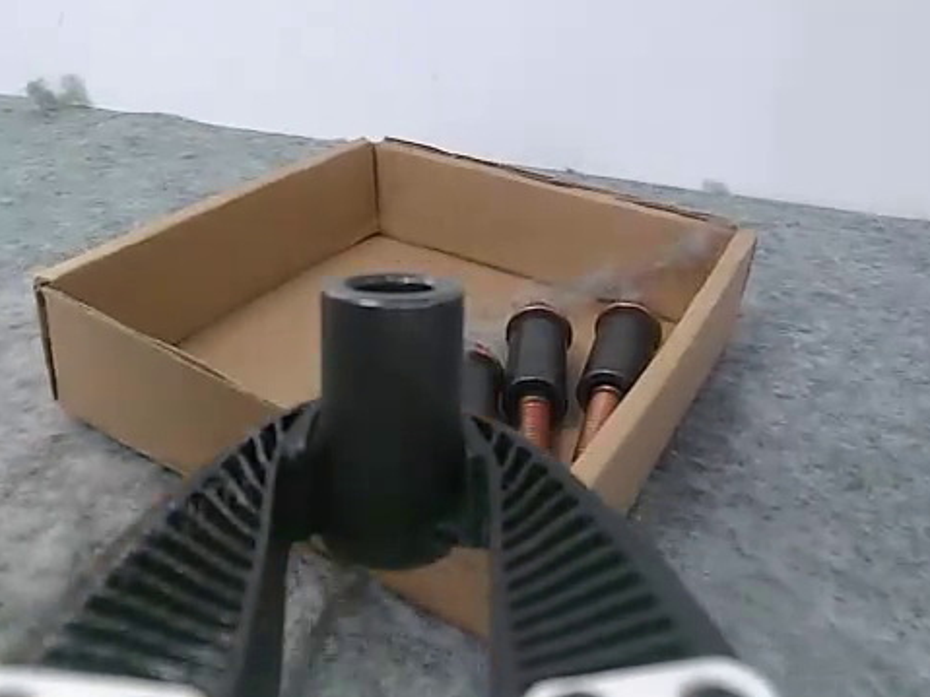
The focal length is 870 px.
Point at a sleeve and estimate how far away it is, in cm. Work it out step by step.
Pixel: (389, 383)
Edge pixels: (388, 274), (388, 567)
Apparent size = 567 - 274 = 293 px
Actual size ≈ 3.8 cm
Distance = focal length · actual size / apparent size = 870 · 3.8 / 293 = 11.3 cm
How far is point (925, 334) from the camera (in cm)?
30.5
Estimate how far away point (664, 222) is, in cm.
28.9
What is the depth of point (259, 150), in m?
0.449
